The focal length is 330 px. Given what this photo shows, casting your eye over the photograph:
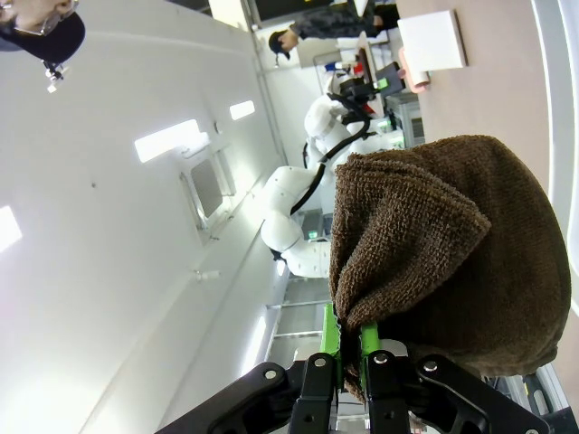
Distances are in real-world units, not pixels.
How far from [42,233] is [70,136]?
64.1 cm

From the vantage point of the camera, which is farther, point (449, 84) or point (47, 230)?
point (47, 230)

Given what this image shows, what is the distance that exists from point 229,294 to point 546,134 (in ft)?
10.675

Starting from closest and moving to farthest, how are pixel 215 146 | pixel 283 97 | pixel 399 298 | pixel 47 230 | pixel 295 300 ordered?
pixel 399 298 < pixel 47 230 < pixel 215 146 < pixel 295 300 < pixel 283 97

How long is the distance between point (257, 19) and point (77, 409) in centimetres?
665.7

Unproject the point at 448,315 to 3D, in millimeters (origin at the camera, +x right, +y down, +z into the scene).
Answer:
(68, 37, 123)

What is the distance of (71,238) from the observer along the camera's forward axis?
1.621 metres

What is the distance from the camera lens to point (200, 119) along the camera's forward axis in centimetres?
336.7

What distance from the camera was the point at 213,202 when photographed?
10.756ft

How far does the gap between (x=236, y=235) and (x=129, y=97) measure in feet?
6.481

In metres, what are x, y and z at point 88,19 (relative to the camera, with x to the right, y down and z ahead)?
(-1.466, -1.551, 1.794)

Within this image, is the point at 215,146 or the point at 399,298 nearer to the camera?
the point at 399,298

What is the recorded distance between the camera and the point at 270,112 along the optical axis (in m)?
5.930

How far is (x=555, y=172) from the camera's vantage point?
25.1cm

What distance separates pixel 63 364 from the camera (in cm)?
137.3

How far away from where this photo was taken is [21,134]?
1317 mm

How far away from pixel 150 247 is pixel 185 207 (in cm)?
63.4

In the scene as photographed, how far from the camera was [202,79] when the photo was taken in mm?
3533

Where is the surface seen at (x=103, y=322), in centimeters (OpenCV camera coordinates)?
(-109.5, 57.5, 173.6)

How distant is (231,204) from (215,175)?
440 millimetres

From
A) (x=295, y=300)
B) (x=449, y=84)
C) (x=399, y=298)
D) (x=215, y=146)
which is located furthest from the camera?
(x=295, y=300)

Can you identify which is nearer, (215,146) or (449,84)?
(449,84)

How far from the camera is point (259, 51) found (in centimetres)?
566.7
